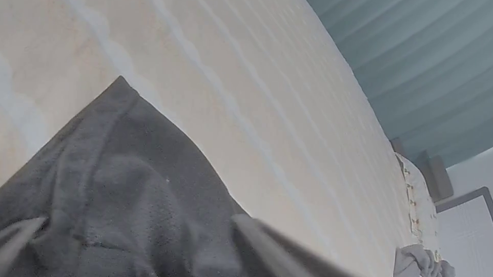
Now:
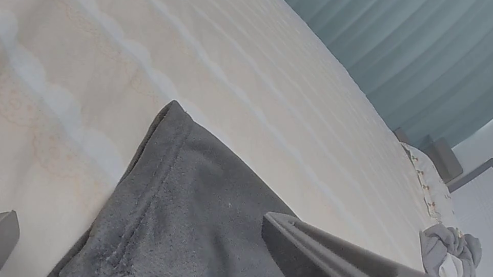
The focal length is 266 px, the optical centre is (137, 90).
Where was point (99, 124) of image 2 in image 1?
[29, 91]
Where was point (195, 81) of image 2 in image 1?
[158, 57]
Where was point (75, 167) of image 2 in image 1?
out of view
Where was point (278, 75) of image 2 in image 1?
[265, 63]
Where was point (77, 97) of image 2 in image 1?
[11, 61]
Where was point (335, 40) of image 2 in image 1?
[346, 38]
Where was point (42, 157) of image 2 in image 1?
out of view
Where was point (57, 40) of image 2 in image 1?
[6, 2]
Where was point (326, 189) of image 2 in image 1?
[293, 191]
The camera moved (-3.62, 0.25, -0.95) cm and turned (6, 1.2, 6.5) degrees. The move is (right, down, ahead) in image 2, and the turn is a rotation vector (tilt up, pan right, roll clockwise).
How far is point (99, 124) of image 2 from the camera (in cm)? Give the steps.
Same point in image 1: (29, 91)
Lens distortion: small
Without the rotation = (29, 91) rotated by (-6, -1.2, -6.5) degrees = (24, 132)
Parallax in x = 24 - 99 = -75 px
Pixels from centre = 24 - 137 = -113 px
Depth = (focal length * move right - pixels from centre * move ahead) / parallax = (266 * (-3.62) - (-113) * (-0.95)) / (-75) = (-962.92 - 107.35) / (-75) = -1070.27 / (-75) = 14.3 cm
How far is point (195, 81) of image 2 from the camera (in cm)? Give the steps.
Same point in image 1: (158, 57)
Lens distortion: small
Without the rotation = (158, 57) rotated by (-6, -1.2, -6.5) degrees = (150, 83)
Parallax in x = 150 - 195 = -45 px
Pixels from centre = 150 - 137 = 13 px
Depth = (focal length * move right - pixels from centre * move ahead) / parallax = (266 * (-3.62) - 13 * (-0.95)) / (-45) = (-962.92 - (-12.35)) / (-45) = -950.57 / (-45) = 21.1 cm
